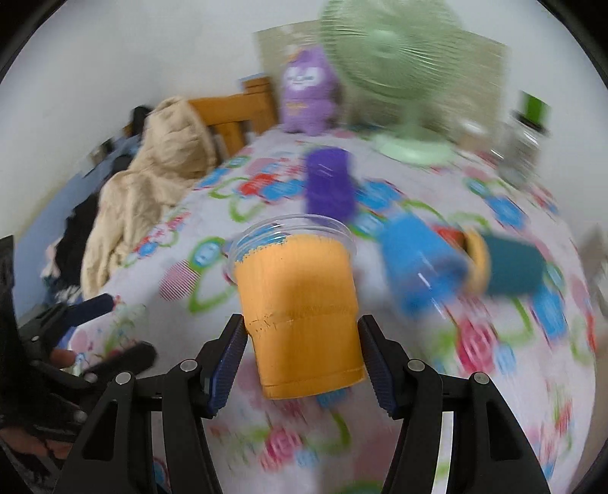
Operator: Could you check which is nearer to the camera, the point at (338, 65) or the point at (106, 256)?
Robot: the point at (338, 65)
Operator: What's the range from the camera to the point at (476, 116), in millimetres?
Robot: about 330 millimetres
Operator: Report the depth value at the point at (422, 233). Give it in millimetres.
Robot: about 171 millimetres
